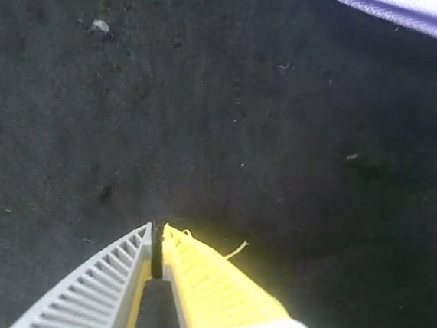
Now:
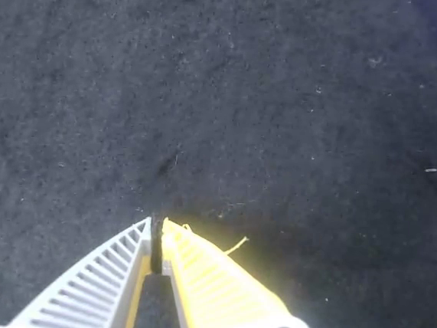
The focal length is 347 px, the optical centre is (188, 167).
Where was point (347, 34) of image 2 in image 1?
[254, 48]
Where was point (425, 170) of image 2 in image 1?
[347, 157]
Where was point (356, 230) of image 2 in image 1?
[293, 225]
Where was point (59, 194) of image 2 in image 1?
[9, 240]
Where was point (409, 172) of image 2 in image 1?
[332, 162]
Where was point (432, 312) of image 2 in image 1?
[381, 292]
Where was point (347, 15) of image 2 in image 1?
[251, 31]
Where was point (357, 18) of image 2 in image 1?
[261, 32]
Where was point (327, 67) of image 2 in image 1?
[241, 80]
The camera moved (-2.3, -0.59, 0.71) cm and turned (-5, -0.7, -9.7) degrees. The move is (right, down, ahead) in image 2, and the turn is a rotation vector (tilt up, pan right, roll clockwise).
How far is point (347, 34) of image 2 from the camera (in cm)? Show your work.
In image 1: (254, 48)
Lens distortion: small
Corrected for the turn = (254, 48) rotated by (5, 0.7, 9.7) degrees = (283, 27)
Parallax in x = 283 - 347 = -64 px
Pixels from centre = 283 - 188 = 95 px
Depth = (focal length · move right - pixels from centre · move ahead) / parallax = (347 · (-2.3) - 95 · 0.71) / (-64) = (-798.1 - 67.45) / (-64) = -865.55 / (-64) = 13.5 cm
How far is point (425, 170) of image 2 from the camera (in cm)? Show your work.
In image 1: (347, 157)
Lens distortion: small
Corrected for the turn = (347, 157) rotated by (5, 0.7, 9.7) degrees = (355, 154)
Parallax in x = 355 - 425 = -70 px
Pixels from centre = 355 - 188 = 167 px
Depth = (focal length · move right - pixels from centre · move ahead) / parallax = (347 · (-2.3) - 167 · 0.71) / (-70) = (-798.1 - 118.57) / (-70) = -916.67 / (-70) = 13.1 cm
